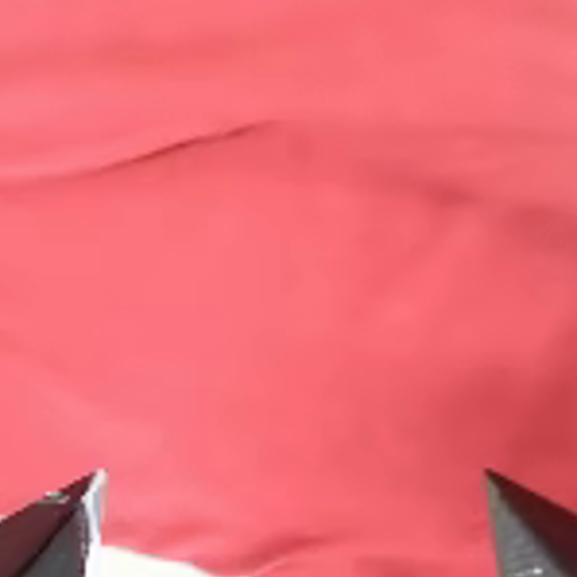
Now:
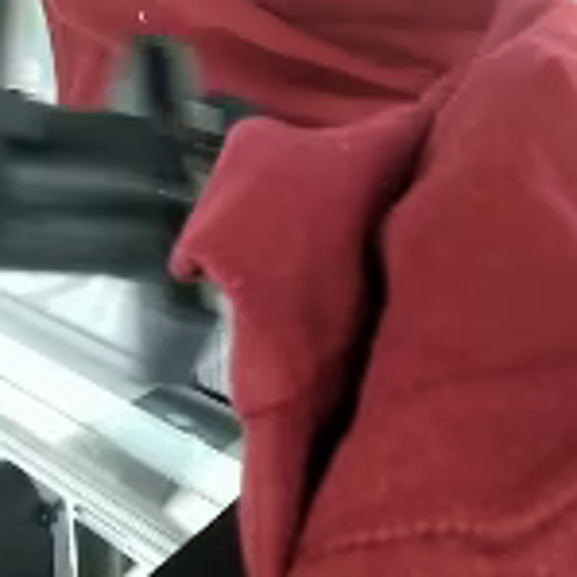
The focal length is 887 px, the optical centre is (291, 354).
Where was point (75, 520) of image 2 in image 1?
out of view
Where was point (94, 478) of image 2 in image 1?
out of view
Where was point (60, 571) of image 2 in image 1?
out of view
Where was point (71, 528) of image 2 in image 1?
out of view
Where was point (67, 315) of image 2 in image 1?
out of view
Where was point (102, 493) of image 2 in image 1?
out of view
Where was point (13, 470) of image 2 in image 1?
out of view
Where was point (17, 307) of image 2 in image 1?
out of view
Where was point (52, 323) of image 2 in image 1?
out of view
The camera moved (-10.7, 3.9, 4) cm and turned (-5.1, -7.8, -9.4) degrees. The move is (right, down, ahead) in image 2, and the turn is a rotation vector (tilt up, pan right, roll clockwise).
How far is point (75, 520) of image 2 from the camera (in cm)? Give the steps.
Same point in image 1: out of view, so can't triangulate
Estimated depth ≈ 71.8 cm
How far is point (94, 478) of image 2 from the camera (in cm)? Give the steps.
Same point in image 1: out of view, so can't triangulate
Estimated depth ≈ 72.2 cm
